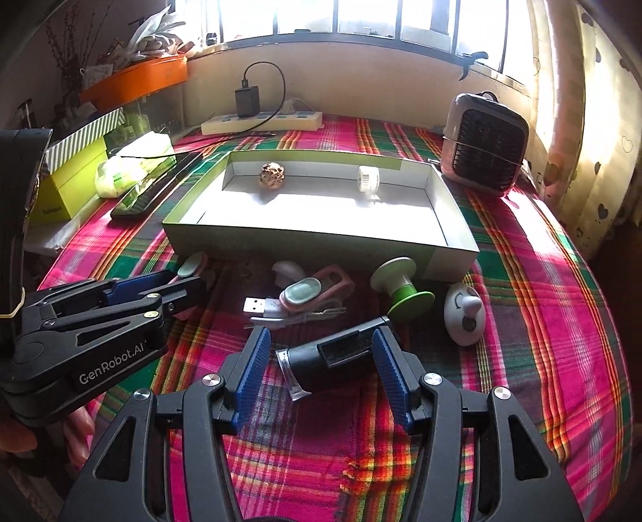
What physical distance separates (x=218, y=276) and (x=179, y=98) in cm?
57.7

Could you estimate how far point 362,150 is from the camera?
0.347 meters

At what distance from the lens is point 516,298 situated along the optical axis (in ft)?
0.544

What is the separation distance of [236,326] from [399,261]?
0.368ft

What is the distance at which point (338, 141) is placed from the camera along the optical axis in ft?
1.242

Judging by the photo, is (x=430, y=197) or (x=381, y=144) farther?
(x=381, y=144)

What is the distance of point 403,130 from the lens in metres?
0.465

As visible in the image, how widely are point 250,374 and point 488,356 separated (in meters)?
0.153

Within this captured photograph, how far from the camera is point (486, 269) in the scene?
0.187 meters

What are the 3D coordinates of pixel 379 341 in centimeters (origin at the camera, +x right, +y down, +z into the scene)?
(2.7, 3.3, 10.5)

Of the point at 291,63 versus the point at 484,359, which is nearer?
the point at 484,359

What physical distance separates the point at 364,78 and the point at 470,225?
0.439 metres

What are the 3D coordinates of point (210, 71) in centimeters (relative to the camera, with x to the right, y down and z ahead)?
(-27.1, -49.4, 42.3)

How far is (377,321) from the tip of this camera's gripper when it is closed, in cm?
3.3

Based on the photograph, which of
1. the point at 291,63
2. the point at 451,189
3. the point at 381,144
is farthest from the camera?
the point at 291,63

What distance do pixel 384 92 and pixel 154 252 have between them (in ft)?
1.826

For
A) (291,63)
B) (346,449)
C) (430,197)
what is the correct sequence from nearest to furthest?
(346,449)
(430,197)
(291,63)

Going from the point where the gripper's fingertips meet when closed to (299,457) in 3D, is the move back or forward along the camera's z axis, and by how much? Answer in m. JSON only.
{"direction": "back", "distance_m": 0.030}

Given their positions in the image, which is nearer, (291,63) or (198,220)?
(198,220)

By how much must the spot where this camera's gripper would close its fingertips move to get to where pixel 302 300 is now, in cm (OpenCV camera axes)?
(-1.1, -1.8, 1.2)

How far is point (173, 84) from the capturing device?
1.212ft

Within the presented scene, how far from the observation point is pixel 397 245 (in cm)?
15.7

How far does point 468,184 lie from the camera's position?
280mm

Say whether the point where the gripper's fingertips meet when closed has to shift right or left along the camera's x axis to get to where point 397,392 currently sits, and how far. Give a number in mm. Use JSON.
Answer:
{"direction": "right", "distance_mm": 27}

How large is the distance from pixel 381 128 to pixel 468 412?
1.761ft

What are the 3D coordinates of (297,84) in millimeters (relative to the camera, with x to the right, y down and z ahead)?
(-51, -432, 457)

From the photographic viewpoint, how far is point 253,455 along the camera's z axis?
99mm
